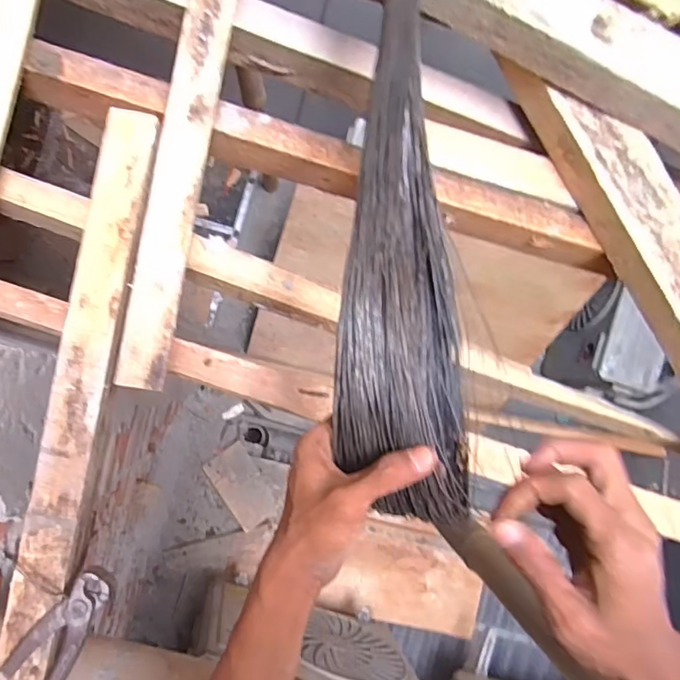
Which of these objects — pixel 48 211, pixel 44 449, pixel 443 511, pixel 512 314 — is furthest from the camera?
pixel 512 314

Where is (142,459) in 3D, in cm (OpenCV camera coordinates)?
(-43.2, 26.1, 106.3)

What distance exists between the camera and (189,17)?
1.318 feet

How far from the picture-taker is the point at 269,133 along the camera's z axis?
0.47 metres

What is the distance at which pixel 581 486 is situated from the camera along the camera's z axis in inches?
11.21

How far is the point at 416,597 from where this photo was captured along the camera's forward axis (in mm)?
1932

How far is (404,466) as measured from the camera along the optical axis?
0.30 m

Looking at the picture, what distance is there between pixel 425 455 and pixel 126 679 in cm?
34.0

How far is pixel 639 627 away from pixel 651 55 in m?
0.42

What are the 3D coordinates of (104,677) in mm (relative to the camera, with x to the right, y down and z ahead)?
(-199, 285, 398)

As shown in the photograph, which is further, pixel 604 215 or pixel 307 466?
pixel 604 215

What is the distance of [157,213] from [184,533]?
1.62 m

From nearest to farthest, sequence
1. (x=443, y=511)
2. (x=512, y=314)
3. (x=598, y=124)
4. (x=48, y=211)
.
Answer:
(x=443, y=511) → (x=48, y=211) → (x=598, y=124) → (x=512, y=314)

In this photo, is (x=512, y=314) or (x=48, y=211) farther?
(x=512, y=314)

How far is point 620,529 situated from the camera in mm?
275

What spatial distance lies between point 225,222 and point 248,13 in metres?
1.87

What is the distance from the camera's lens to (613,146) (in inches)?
19.32

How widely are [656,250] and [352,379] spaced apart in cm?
32.5

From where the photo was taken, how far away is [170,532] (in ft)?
5.67

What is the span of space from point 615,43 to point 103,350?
460 mm

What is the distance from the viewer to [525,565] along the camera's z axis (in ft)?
0.93

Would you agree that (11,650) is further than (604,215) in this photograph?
No

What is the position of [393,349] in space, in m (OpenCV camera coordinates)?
(0.029, 0.007, 0.310)
